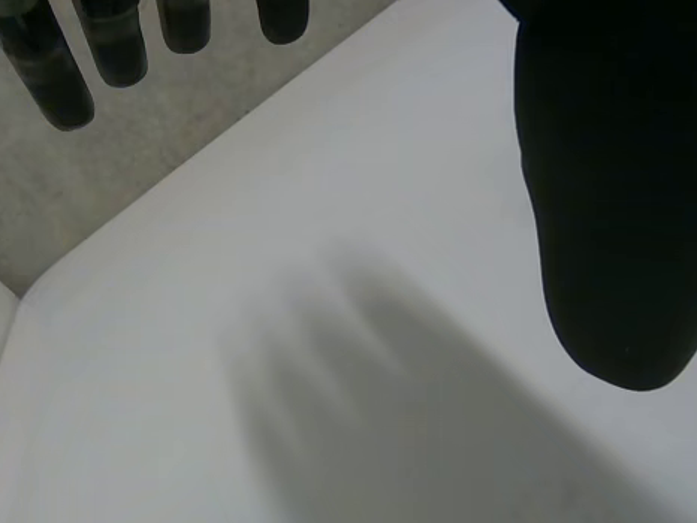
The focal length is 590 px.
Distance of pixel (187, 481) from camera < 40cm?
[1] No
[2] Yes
2

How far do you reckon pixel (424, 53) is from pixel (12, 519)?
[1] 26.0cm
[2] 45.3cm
2

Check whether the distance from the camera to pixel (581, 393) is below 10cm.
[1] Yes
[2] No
2

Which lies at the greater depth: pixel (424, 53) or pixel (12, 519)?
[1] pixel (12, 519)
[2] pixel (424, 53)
2

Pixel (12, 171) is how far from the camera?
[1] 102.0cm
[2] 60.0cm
2

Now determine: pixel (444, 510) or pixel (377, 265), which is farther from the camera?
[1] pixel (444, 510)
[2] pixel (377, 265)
2

